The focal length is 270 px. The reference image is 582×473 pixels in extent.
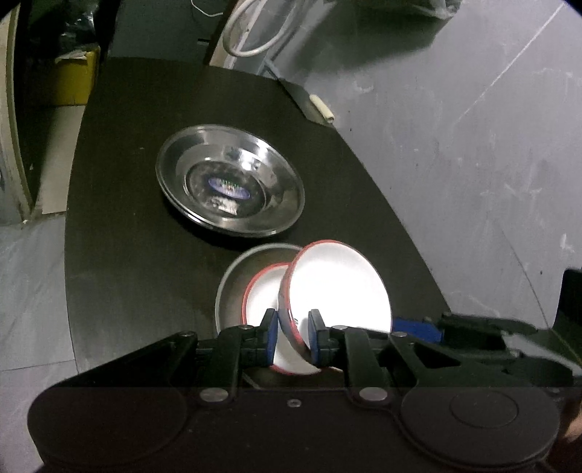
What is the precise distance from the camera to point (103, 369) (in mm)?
62

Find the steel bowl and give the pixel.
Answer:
(233, 287)

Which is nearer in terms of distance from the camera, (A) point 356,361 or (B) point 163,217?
(A) point 356,361

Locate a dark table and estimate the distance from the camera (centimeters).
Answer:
(127, 255), 19.7 centimeters

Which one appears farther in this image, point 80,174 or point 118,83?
point 118,83

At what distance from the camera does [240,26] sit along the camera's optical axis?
1.911ft

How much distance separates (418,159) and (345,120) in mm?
191

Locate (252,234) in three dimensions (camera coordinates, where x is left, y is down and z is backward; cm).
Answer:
(3.7, -1.6, -23.4)

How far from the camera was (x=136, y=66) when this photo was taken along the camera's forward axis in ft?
1.124

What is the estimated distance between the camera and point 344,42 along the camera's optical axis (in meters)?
0.471

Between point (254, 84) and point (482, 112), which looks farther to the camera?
point (254, 84)

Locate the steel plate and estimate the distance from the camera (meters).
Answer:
(229,182), 0.278 meters

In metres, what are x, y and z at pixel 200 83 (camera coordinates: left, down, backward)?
(0.167, -0.298, -0.394)

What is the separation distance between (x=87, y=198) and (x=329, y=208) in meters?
0.293

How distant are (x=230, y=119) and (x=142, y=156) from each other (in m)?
0.167

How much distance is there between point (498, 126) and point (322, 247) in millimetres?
355

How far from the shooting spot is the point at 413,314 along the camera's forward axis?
13.04 inches

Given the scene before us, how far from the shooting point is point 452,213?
37.6cm

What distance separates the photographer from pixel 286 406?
55 millimetres

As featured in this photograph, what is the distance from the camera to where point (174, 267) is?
0.704ft
